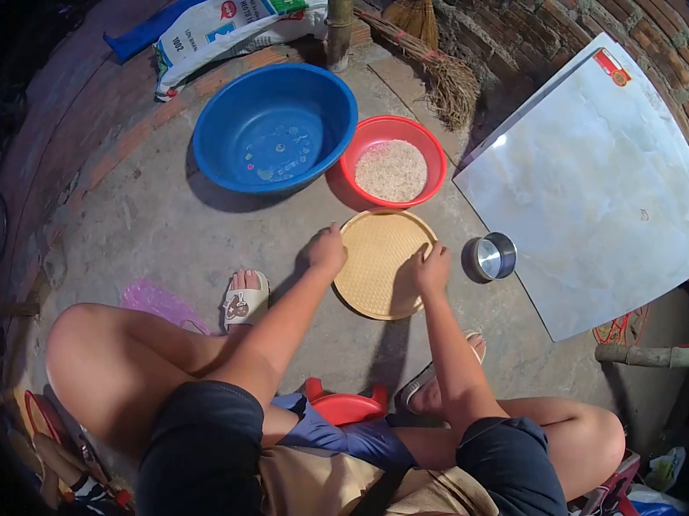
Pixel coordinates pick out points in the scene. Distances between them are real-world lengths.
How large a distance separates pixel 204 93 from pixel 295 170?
42.4 cm

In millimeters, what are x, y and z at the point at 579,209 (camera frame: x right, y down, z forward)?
(540, -114, 426)

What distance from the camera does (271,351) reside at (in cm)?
33.7

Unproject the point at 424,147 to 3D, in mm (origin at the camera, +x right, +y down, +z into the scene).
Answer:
(221, -313, 679)

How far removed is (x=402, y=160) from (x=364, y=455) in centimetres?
67.8

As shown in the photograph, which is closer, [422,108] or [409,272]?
[409,272]

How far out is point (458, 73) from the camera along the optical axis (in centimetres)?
61.9

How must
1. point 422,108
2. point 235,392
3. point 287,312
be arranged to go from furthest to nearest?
point 422,108, point 287,312, point 235,392

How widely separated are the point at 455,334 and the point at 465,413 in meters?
0.14

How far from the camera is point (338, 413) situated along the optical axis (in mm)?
444

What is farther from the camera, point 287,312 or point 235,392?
point 287,312

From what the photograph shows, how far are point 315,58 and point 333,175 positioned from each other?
1.655ft

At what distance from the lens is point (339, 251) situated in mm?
542

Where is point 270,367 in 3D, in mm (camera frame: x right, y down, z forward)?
(-102, 146, 325)

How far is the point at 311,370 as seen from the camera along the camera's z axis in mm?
602

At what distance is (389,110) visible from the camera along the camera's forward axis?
714mm

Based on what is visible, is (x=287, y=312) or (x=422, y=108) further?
(x=422, y=108)

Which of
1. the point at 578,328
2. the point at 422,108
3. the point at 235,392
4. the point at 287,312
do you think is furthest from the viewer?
the point at 422,108

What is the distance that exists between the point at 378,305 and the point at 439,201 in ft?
1.05

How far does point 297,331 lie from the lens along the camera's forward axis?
15.35 inches

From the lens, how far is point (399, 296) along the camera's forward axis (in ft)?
2.01

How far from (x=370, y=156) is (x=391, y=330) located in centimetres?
45.2

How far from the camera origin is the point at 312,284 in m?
0.46
